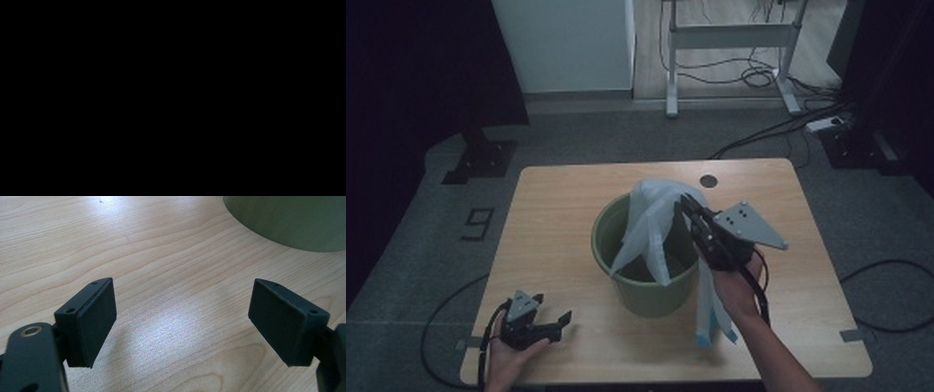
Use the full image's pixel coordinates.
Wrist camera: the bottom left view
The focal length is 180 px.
### What's the z-distance of the bucket located at <295, 220> from the camera?
15.5 centimetres

### From pixel <111, 365>, how far is the bucket located at <295, 220>?
18.6 centimetres

### From the camera's viewpoint, is pixel <196, 298> closer in than pixel <106, 341>?
no

### Taking pixel <111, 365> as the closer one, how much farther is pixel <169, 250>?
5.6 centimetres

### What's the distance from my viewpoint to pixel <161, 273>?
14.6 centimetres

### Find the depth of pixel <202, 304>.
13.2 centimetres

